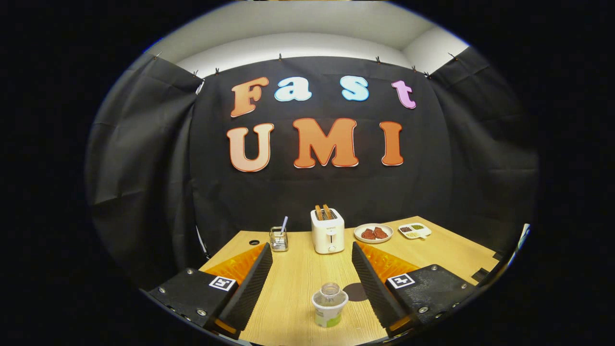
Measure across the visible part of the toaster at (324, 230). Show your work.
Real size ≈ 12.1 cm
Opposite edges: (311, 232), (344, 229)
Size in the image = √((344 − 311)² + (232 − 229)²) = 33 px
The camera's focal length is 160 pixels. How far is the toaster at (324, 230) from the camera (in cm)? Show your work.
Distance from the camera = focal length × real size / size in the image = 160 × 12.1 / 33 = 58.7 cm
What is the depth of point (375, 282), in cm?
7.7
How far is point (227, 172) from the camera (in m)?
0.83
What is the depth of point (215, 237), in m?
0.84
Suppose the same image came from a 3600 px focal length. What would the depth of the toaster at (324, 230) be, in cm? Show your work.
Distance from the camera = focal length × real size / size in the image = 3600 × 12.1 / 33 = 1320.0 cm
